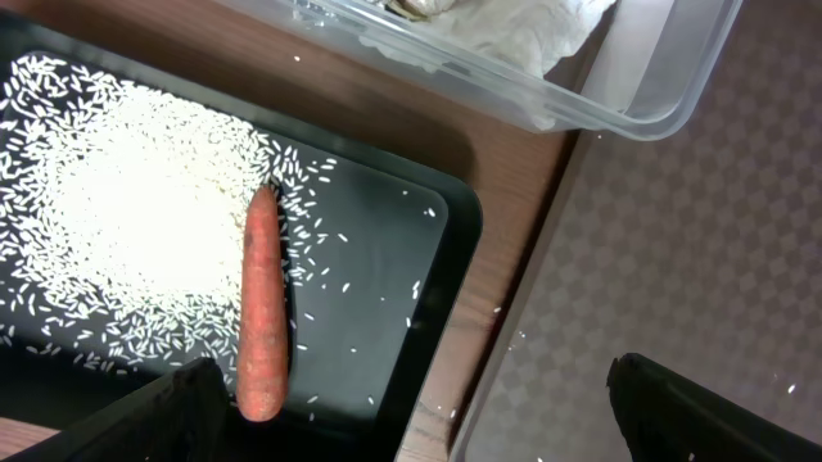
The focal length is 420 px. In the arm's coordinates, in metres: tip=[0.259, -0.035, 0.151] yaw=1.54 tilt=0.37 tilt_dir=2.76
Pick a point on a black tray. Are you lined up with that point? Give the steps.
Black tray: at (409, 245)
Where the gripper would land: (377, 259)
Error right in the picture ≈ 0.020 m
Error up in the picture ≈ 0.009 m
Picture right, in the arm's axes = (cos(yaw), sin(yaw)) = (cos(1.54), sin(1.54)) = (0.031, 1.000)
Picture up, in the arm's axes = (-sin(yaw), cos(yaw)) = (-1.000, 0.031)
Move = error right · picture right + error up · picture up = 0.020 · (0.031, 1.000) + 0.009 · (-1.000, 0.031) = (-0.008, 0.020) m
Target = tip + move = (0.259, -0.035) + (-0.008, 0.020) = (0.251, -0.015) m
Distance to move = √((-0.008)² + 0.020²) = 0.022 m
Lined up (within 0.02 m)? 0.022 ≥ 0.02, so no
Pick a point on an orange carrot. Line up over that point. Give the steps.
Orange carrot: at (263, 335)
Where the gripper would land: (377, 259)
Error right in the picture ≈ -0.062 m
Error up in the picture ≈ -0.038 m
Picture right, in the arm's axes = (cos(yaw), sin(yaw)) = (cos(1.54), sin(1.54)) = (0.031, 1.000)
Picture up, in the arm's axes = (-sin(yaw), cos(yaw)) = (-1.000, 0.031)
Move = error right · picture right + error up · picture up = -0.062 · (0.031, 1.000) + (-0.038) · (-1.000, 0.031) = (0.036, -0.063) m
Target = tip + move = (0.259, -0.035) + (0.036, -0.063) = (0.295, -0.098) m
Distance to move = √(0.036² + (-0.063)²) = 0.073 m
Lined up to begin with (within 0.02 m)? 0.073 ≥ 0.02, so no
